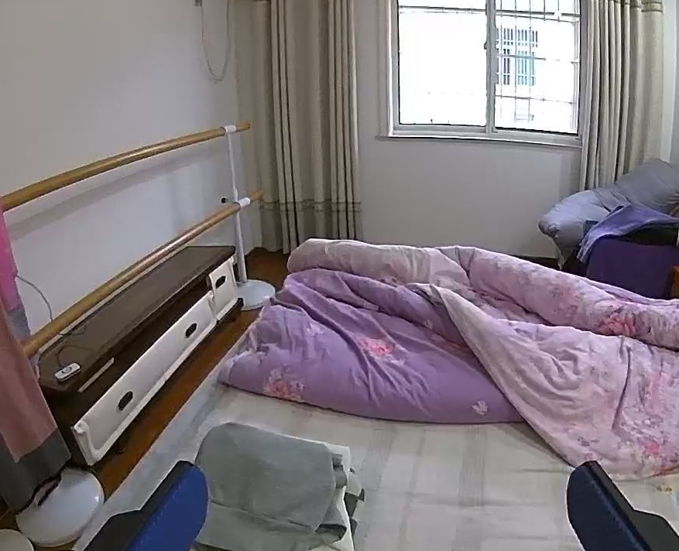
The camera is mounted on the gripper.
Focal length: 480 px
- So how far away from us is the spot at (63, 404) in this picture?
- I'd say 60.0 in.
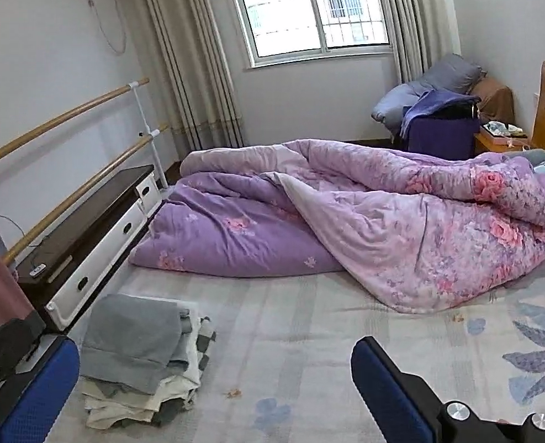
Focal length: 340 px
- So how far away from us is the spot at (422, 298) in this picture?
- I'd say 34.3 in.
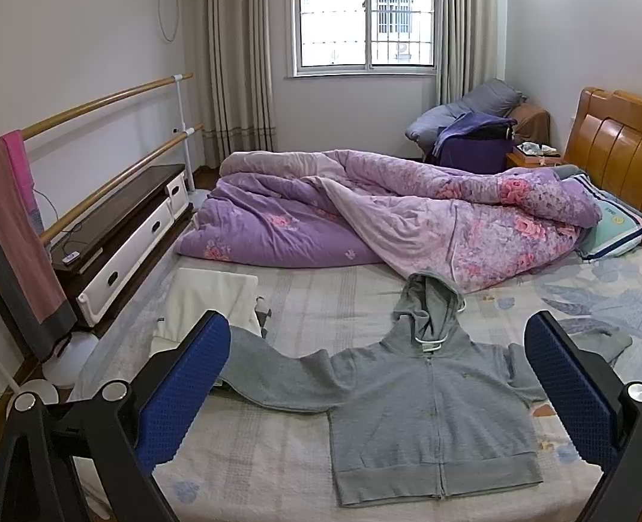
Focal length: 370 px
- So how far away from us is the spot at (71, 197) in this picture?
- I'd say 76.7 in.
